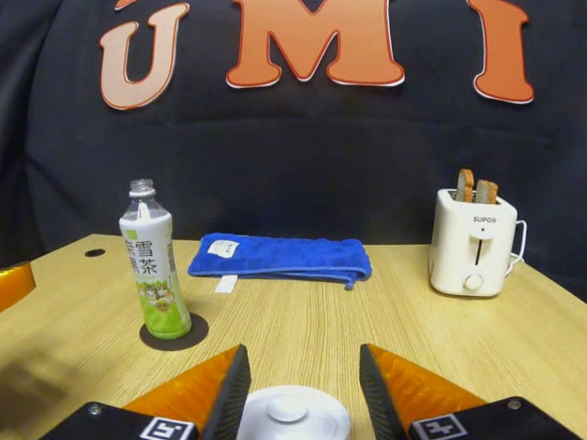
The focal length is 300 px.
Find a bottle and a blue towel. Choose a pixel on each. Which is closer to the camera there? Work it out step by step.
Bottle: pixel (145, 222), depth ≈ 28.8 cm
Blue towel: pixel (245, 255), depth ≈ 61.0 cm
Depths: 28.8 < 61.0
Answer: bottle
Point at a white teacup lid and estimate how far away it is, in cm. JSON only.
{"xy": [294, 426], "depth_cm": 14.8}
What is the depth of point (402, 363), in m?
0.117
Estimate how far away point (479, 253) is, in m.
0.408
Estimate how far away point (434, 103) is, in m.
0.567
